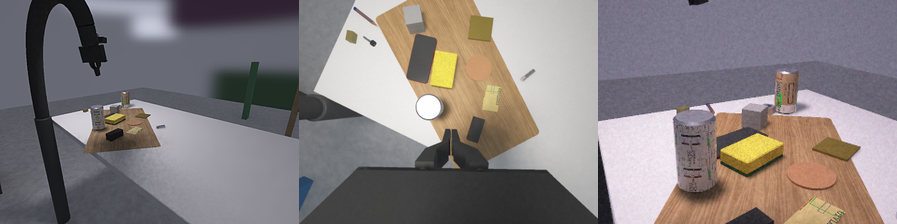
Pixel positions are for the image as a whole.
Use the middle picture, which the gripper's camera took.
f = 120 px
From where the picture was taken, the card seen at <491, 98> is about 422 millimeters away.
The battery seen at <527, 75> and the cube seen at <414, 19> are 395 millimeters apart.
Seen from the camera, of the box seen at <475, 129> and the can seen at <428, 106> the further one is the box.
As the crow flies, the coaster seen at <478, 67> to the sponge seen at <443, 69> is 121 millimeters.
